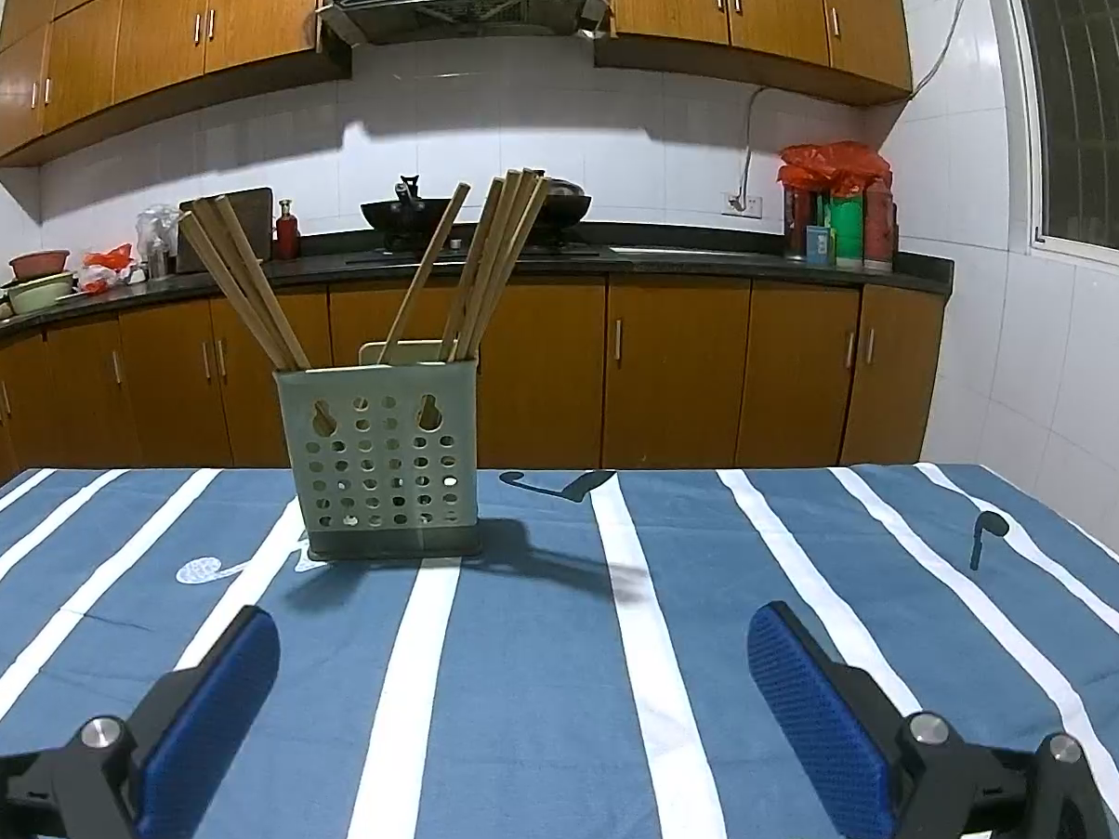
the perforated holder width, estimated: 129 millimeters
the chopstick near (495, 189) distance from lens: 285 millimeters
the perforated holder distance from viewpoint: 372 millimeters
